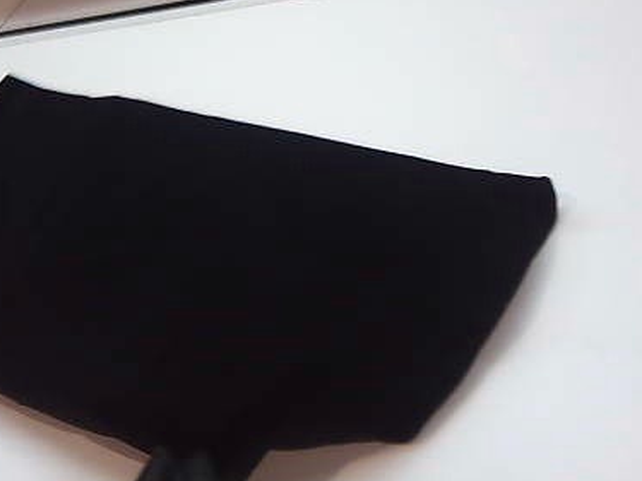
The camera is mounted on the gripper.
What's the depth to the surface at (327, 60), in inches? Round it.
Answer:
22
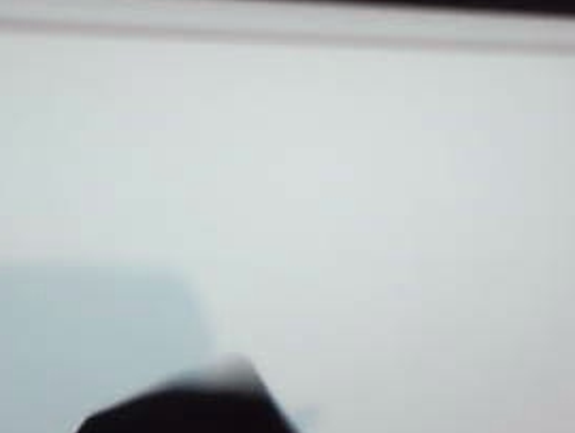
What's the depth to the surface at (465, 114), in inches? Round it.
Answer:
12
